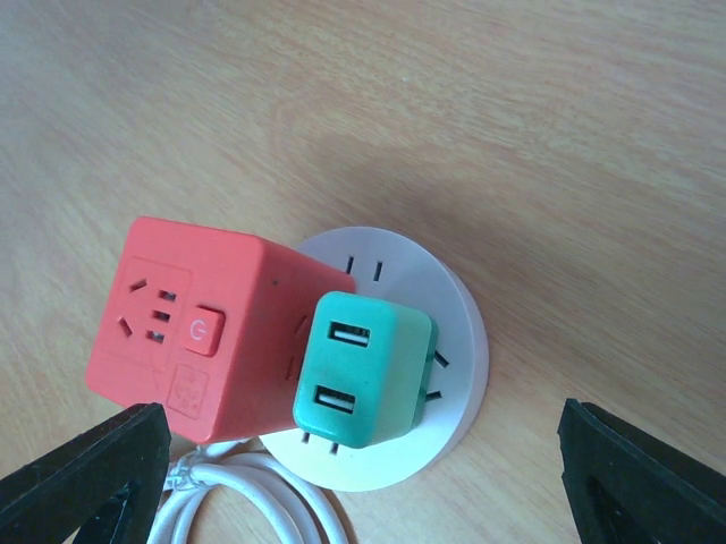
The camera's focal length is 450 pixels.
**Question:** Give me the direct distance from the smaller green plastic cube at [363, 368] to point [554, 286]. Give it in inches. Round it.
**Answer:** 4

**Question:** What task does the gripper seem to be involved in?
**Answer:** It seems to be plugging in or removing an adapter on a round power strip.

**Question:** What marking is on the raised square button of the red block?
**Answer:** The button has a pale symbol that looks like a letter G or a power icon.

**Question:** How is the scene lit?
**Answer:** The scene is lit by soft, fairly even light with only faint shadows on the table.

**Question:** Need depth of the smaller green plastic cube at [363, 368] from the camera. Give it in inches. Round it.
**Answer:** 5

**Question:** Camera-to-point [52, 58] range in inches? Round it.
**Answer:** 14

